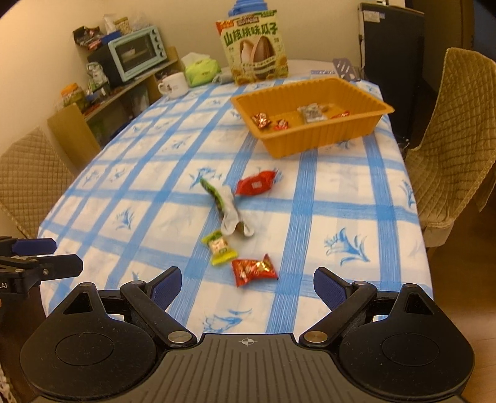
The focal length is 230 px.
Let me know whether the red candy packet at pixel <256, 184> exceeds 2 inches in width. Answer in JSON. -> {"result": false}
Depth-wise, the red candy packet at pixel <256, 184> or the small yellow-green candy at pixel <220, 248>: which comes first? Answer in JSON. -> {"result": "small yellow-green candy"}
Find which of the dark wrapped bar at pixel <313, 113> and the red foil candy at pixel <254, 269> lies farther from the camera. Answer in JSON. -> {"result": "dark wrapped bar"}
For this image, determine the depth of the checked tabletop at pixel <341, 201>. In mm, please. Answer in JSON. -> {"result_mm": 310}
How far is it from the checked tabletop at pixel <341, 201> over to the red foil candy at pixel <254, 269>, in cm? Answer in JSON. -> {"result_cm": 16}
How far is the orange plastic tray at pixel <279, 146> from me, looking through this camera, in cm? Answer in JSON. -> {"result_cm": 37}
